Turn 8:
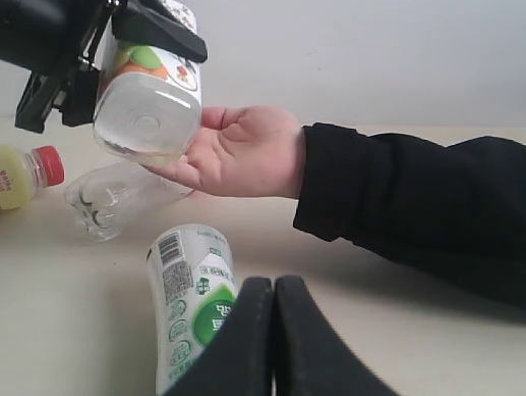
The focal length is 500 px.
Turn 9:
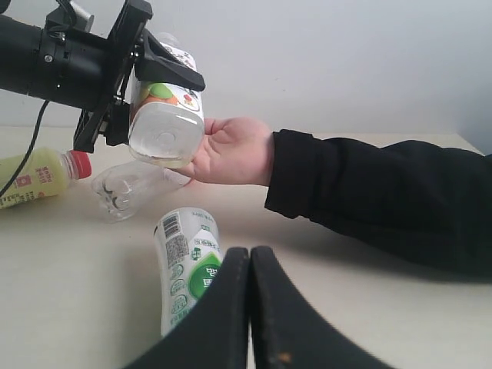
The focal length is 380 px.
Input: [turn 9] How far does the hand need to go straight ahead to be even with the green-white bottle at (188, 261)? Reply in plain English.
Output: In the gripper's forward direction, the gap from the tips to the green-white bottle at (188, 261) measures 0.164 m.
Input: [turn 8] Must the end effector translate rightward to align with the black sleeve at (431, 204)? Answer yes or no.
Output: yes
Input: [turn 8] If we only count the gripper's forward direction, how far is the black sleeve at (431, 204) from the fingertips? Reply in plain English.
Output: For the fingertips to be even with the black sleeve at (431, 204), the arm must advance 0.206 m.
